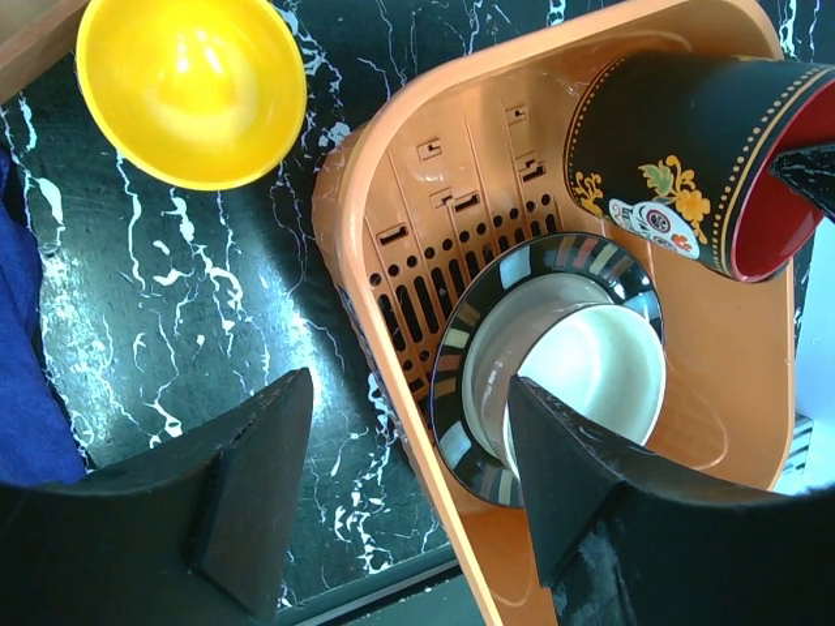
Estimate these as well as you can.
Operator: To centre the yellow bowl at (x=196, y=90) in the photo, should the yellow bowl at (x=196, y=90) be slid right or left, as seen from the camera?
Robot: right
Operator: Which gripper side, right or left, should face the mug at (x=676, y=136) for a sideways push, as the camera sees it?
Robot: right
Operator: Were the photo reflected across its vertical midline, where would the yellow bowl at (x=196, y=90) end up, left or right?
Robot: right
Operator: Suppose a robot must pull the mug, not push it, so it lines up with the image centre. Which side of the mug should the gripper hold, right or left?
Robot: left
